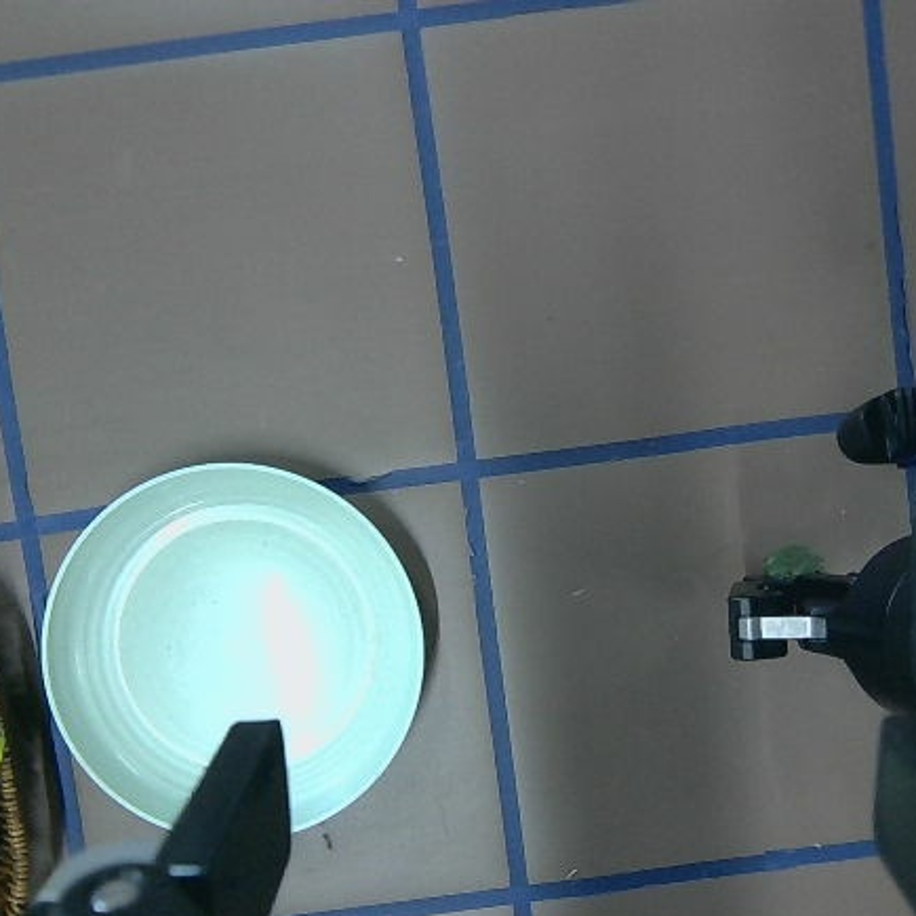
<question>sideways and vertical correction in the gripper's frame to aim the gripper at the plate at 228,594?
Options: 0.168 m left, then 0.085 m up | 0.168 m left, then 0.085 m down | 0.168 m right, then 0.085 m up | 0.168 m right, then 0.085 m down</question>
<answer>0.168 m left, then 0.085 m down</answer>
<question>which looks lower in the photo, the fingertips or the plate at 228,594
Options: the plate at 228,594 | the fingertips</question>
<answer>the fingertips</answer>
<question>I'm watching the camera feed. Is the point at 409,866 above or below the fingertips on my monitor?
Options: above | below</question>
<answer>below</answer>
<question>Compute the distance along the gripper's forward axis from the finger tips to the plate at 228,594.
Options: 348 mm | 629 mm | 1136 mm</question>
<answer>348 mm</answer>
